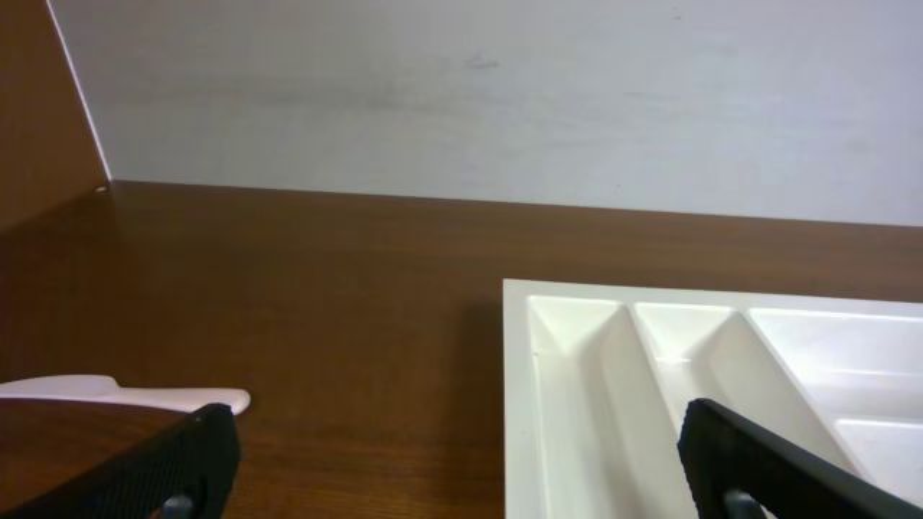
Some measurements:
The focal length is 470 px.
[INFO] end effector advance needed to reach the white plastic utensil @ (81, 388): 17.8 cm.
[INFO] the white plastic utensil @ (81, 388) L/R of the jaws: Left.
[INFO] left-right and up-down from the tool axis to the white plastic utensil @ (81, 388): 26.5 cm left, 14.8 cm down.
